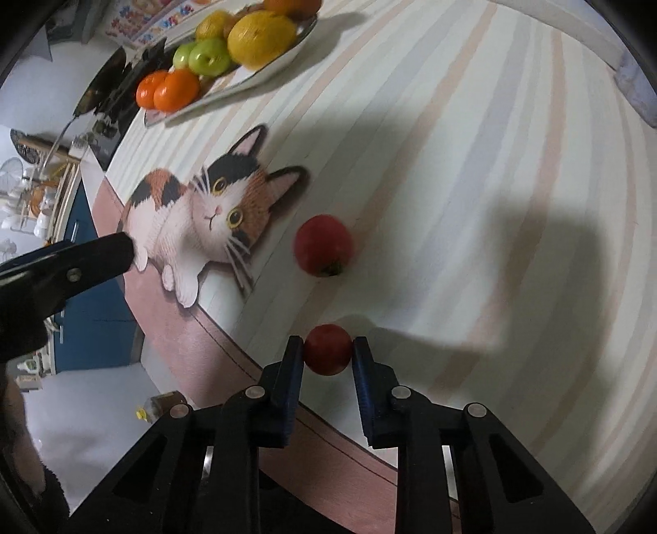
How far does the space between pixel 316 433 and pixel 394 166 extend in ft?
0.555

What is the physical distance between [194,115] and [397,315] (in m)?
0.306

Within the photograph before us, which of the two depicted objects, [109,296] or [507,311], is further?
[109,296]

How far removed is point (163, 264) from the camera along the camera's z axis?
0.206 m

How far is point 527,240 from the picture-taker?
0.106m

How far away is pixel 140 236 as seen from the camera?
0.231 meters

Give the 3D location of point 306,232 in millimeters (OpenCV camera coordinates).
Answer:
(-10, -24, 127)

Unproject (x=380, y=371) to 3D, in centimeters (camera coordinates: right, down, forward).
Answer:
(2.0, 3.4, 9.0)

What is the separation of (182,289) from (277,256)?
0.326 ft

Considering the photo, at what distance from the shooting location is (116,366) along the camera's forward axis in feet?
4.105

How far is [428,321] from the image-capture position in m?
0.123

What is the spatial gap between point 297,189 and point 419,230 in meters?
0.083

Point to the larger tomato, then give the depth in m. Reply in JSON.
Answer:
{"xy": [324, 245], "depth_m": 0.122}

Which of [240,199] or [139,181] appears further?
[139,181]

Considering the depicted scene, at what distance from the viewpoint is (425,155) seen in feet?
0.430

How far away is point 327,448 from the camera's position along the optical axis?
0.133 m

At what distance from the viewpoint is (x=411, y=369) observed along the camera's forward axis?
0.405ft

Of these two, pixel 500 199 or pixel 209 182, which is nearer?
pixel 500 199
